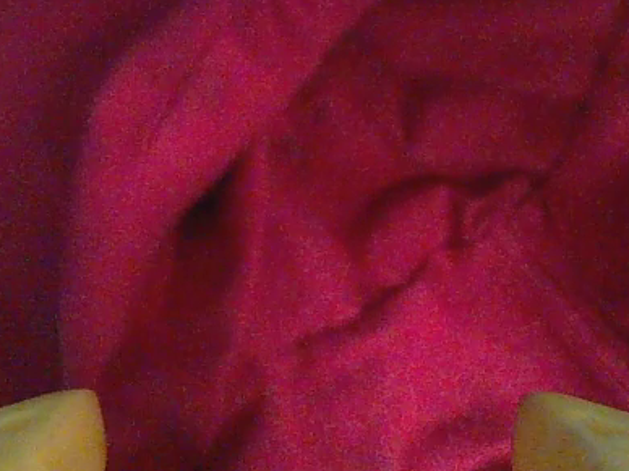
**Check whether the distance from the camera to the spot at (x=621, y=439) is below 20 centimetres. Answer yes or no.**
yes

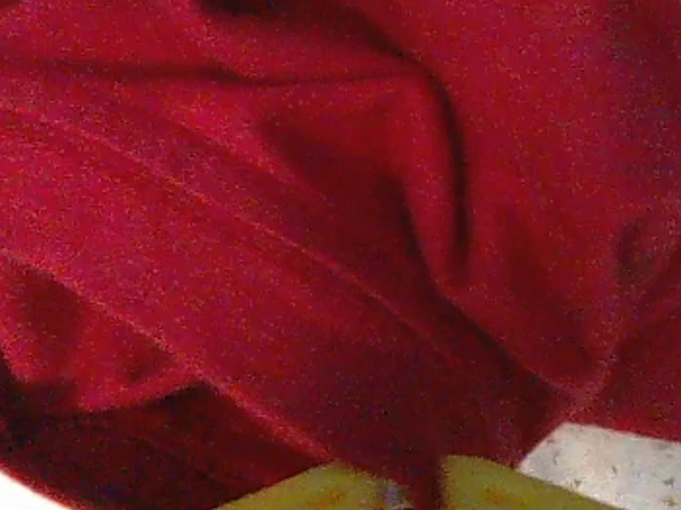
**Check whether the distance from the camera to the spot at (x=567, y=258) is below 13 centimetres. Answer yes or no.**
yes

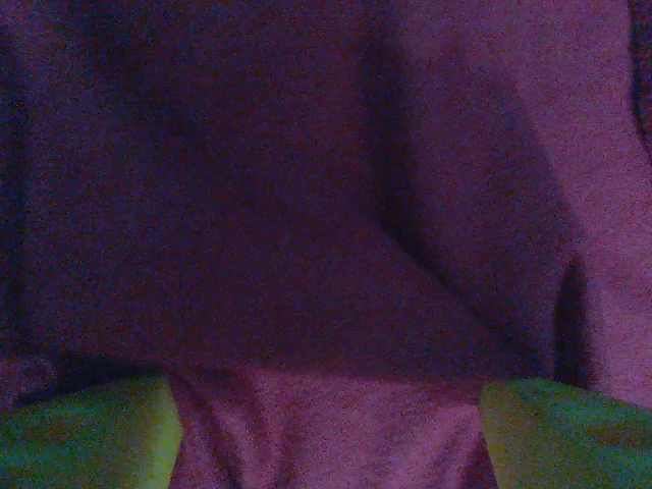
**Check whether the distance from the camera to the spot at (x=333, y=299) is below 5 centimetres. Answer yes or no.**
no

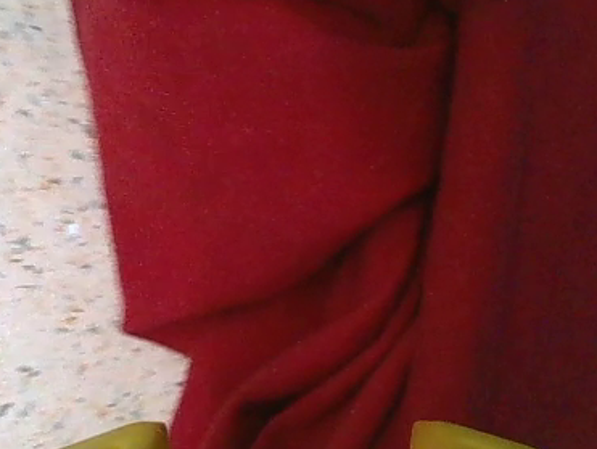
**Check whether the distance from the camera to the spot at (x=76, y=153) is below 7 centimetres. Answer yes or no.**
no

